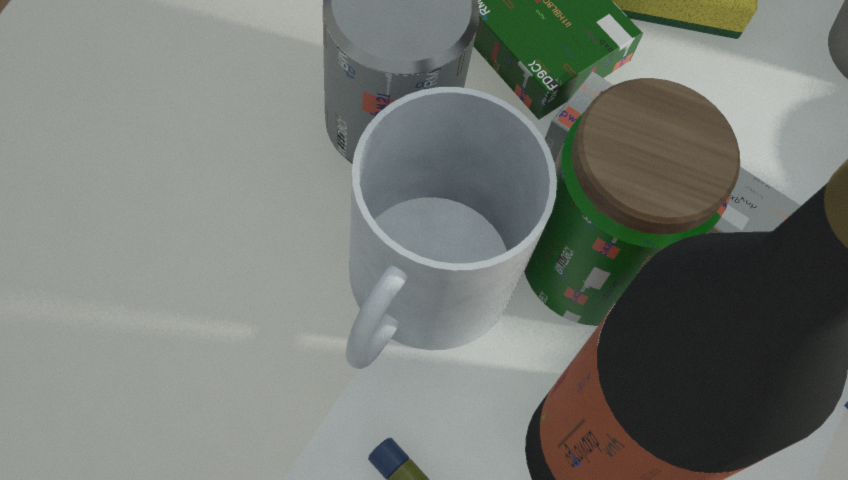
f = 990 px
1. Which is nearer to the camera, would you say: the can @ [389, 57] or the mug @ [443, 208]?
the can
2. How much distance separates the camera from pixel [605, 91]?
43.1 cm
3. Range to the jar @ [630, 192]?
41.1 cm
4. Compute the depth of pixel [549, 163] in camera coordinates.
43.5 cm
